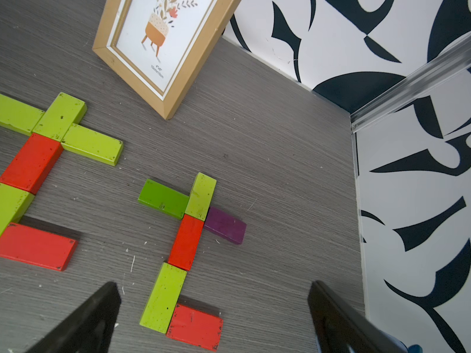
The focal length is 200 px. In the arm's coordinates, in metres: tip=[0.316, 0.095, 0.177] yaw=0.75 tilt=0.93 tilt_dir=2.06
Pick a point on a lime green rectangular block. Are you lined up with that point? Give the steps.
Lime green rectangular block: pixel (160, 305)
Where the gripper would land if it went straight down: (176, 280)
Gap right in the picture ≈ -0.014 m
Gap up in the picture ≈ -0.022 m
Picture right, in the arm's axes = (cos(yaw), sin(yaw)) = (cos(0.75), sin(0.75)) = (0.732, 0.682)
Picture up, in the arm's axes = (-sin(yaw), cos(yaw)) = (-0.682, 0.732)
Move = gap right × picture right + gap up × picture up = -0.014 × (0.732, 0.682) + (-0.022) × (-0.682, 0.732) = (0.005, -0.026) m
New position = tip + move = (0.316, 0.095) + (0.005, -0.026) = (0.321, 0.069) m
Length of the move = √(0.005² + (-0.026)²) = 0.026 m
Lined up (within 0.02 m)? 0.026 ≥ 0.02, so no
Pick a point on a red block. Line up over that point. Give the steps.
Red block: pixel (25, 244)
Where the gripper would land if it went straight down: (176, 280)
Gap right in the picture ≈ -0.149 m
Gap up in the picture ≈ 0.029 m
Picture right, in the arm's axes = (cos(yaw), sin(yaw)) = (cos(0.75), sin(0.75)) = (0.732, 0.682)
Picture up, in the arm's axes = (-sin(yaw), cos(yaw)) = (-0.682, 0.732)
Move = gap right × picture right + gap up × picture up = -0.149 × (0.732, 0.682) + 0.029 × (-0.682, 0.732) = (-0.129, -0.080) m
New position = tip + move = (0.316, 0.095) + (-0.129, -0.080) = (0.187, 0.015) m
Length of the move = √((-0.129)² + (-0.080)²) = 0.152 m
Lined up before the move (within 0.02 m)? 0.152 ≥ 0.02, so no
